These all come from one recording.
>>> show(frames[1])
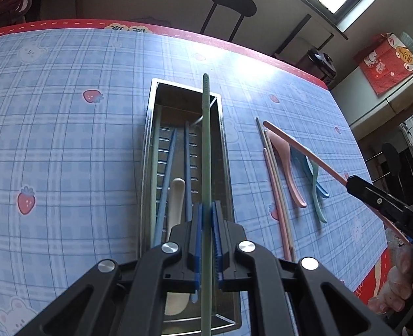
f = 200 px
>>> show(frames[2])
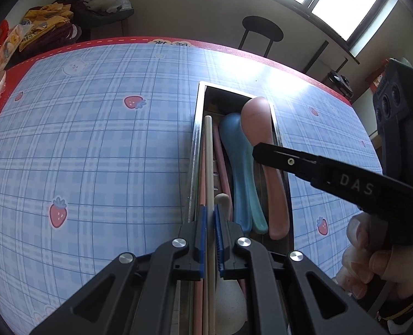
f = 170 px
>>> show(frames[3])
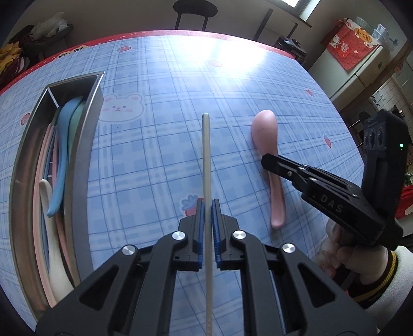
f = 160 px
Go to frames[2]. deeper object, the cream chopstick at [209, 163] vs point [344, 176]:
cream chopstick at [209, 163]
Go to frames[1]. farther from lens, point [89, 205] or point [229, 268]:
point [89, 205]
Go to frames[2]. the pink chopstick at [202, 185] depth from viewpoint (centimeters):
12.9
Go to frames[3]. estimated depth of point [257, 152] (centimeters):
18.9
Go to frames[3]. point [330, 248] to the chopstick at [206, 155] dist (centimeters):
16.8
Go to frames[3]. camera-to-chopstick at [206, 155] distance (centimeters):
13.6
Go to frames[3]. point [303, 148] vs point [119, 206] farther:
point [303, 148]
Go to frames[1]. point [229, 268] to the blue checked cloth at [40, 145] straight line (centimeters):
23.4
